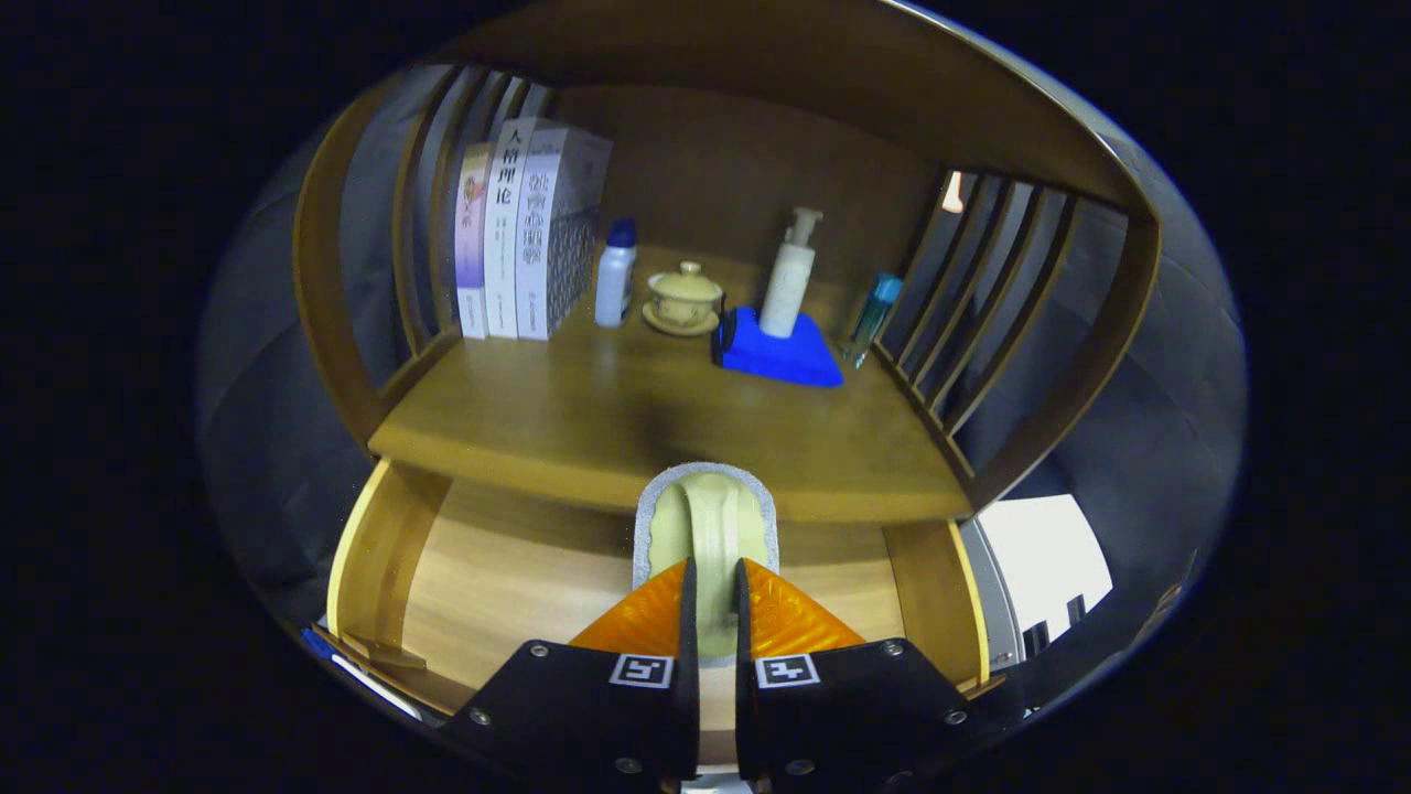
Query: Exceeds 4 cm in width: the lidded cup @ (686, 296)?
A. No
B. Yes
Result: B. Yes
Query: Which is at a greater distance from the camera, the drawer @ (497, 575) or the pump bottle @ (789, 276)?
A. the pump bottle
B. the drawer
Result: A. the pump bottle
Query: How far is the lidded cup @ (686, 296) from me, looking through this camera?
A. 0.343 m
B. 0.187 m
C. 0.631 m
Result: A. 0.343 m
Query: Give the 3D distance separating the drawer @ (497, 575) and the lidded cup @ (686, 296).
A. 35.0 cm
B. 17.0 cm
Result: A. 35.0 cm
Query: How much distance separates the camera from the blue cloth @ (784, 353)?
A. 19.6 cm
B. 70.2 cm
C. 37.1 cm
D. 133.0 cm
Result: C. 37.1 cm
